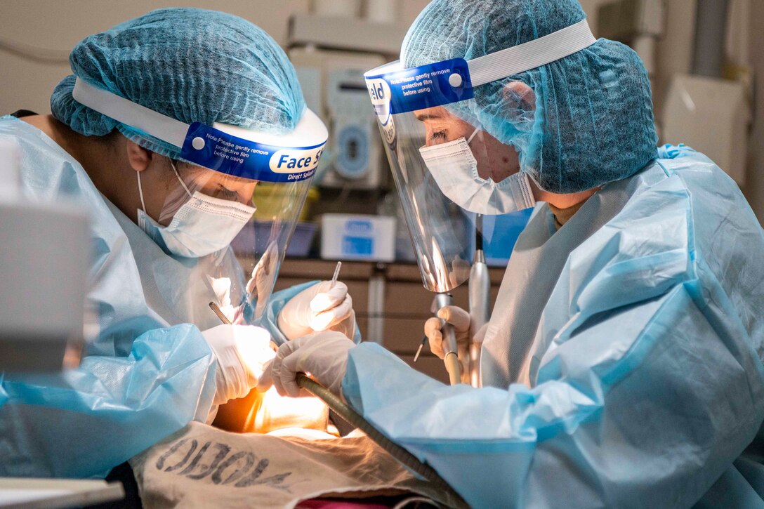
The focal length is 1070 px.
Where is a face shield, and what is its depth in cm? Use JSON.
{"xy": [460, 148], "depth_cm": 105.4}
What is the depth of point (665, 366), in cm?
88.0
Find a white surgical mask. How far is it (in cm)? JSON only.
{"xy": [197, 223], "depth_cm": 113.3}
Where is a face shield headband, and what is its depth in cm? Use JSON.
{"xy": [220, 140], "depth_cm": 107.0}
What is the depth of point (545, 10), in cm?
102.1
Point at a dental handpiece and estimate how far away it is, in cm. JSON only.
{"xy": [477, 301], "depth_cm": 121.4}
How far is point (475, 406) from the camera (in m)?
0.880
